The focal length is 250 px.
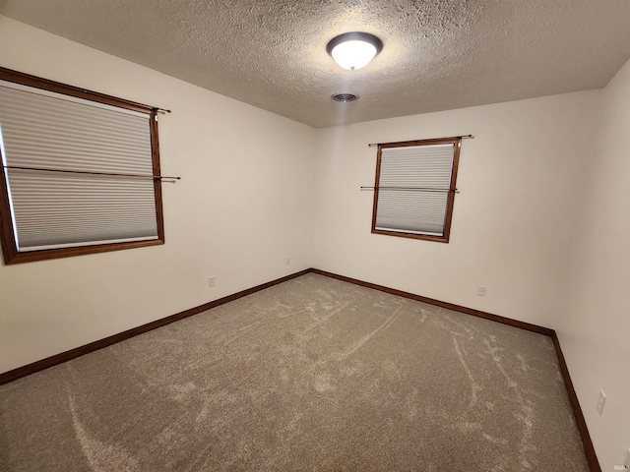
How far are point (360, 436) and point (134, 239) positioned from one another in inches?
96.5

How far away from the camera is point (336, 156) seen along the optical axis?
411 cm

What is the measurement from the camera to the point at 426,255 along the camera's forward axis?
11.1 feet

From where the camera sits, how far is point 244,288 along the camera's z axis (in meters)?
3.51

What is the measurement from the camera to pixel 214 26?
65.2 inches

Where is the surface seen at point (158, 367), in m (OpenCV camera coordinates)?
(-1.26, 1.06, 2.04)

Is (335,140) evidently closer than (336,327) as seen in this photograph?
No

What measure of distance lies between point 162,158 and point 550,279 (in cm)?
416

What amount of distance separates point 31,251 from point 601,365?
12.8 ft

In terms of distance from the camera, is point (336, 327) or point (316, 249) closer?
point (336, 327)

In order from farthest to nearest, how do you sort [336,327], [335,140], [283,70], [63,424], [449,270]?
[335,140]
[449,270]
[336,327]
[283,70]
[63,424]

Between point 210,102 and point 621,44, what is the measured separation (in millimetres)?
3352

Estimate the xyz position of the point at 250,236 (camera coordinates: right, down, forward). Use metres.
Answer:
(-0.89, 0.01, 3.49)

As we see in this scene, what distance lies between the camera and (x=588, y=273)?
1989 mm

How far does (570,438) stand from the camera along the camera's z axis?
154 centimetres

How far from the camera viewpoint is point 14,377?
6.06ft

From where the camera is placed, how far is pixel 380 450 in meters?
1.43

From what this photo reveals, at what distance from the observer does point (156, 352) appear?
2.22 metres

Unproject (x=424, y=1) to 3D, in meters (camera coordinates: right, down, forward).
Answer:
(0.60, -1.28, 1.38)

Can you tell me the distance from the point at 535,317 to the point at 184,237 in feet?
12.9

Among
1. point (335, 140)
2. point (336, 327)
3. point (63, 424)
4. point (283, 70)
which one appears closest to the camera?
point (63, 424)

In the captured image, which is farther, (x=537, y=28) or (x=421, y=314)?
(x=421, y=314)

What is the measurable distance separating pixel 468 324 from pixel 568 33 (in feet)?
8.60
